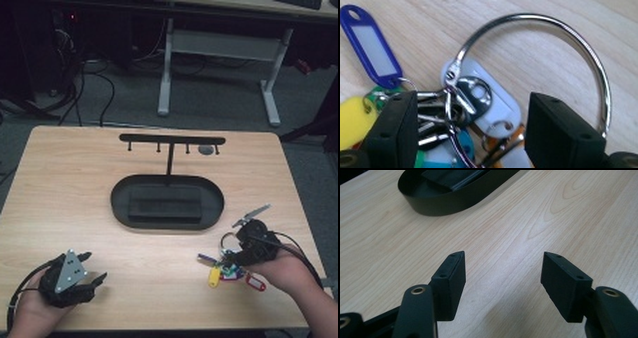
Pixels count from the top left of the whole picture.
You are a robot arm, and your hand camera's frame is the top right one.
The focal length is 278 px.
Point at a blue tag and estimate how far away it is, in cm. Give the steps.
Pixel: (371, 45)
Edges: (347, 5), (394, 88)
Size in the image = √((394 − 347)² + (88 − 5)²) = 95 px
Actual size ≈ 4.7 cm
Depth = focal length × actual size ÷ size in the image = 278 × 4.7 ÷ 95 = 13.8 cm
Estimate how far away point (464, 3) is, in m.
0.15
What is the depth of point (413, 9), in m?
0.15
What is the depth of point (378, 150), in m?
0.07
